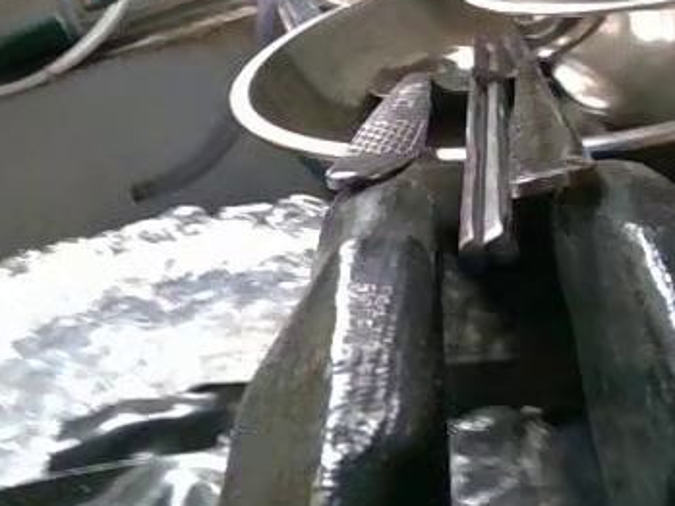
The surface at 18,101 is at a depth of 53.2cm.
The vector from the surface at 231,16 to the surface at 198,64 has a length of 4.0cm.
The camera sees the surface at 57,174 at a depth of 55.9cm.
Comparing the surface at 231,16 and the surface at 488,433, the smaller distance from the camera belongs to the surface at 488,433.
